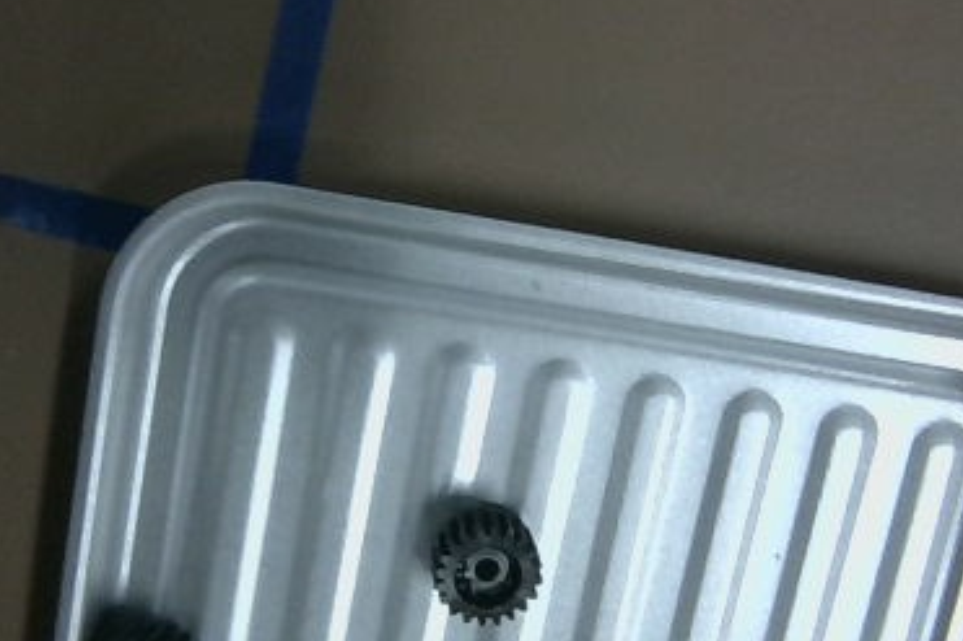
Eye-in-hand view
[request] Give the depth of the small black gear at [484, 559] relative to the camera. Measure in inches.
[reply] About 9.3 in from the camera.
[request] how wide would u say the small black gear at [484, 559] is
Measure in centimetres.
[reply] About 2.0 cm across.
